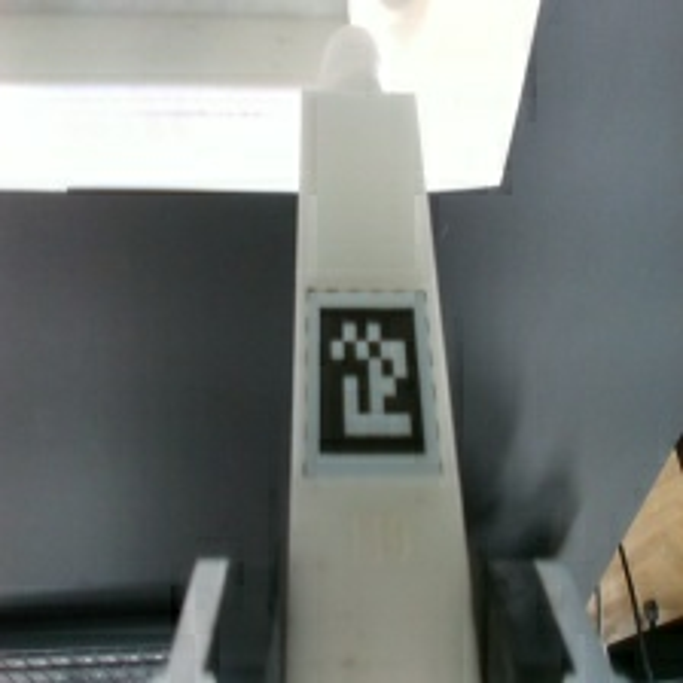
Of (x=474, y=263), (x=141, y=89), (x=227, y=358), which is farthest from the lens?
(x=227, y=358)

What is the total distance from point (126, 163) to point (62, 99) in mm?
23

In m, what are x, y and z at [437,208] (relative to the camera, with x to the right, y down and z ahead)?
(0.045, -0.035, 0.236)

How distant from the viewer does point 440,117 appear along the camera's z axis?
178 mm

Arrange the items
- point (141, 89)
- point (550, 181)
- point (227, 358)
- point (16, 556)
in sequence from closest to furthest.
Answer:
point (141, 89) → point (550, 181) → point (227, 358) → point (16, 556)

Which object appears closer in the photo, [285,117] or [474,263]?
[285,117]

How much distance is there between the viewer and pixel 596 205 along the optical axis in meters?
0.238

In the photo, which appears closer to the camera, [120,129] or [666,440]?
[120,129]

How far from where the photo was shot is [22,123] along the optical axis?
0.574 feet

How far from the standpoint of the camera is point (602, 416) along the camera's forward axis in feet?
1.051

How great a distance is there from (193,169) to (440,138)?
94mm

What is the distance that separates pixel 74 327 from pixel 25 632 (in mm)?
279

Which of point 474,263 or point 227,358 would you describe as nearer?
point 474,263

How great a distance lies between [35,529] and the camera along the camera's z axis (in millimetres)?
373

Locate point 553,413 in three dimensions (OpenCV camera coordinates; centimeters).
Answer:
(13.6, 2.9, 31.8)

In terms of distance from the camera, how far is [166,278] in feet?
0.832

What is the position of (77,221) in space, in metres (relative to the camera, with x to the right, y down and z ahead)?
(-0.130, -0.031, 0.235)

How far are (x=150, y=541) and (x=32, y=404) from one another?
11.6 cm

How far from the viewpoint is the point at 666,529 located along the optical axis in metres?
2.019

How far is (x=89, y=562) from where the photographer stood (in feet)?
1.313

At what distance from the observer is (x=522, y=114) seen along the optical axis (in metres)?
0.213

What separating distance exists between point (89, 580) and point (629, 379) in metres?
0.426

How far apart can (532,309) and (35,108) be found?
0.240 m
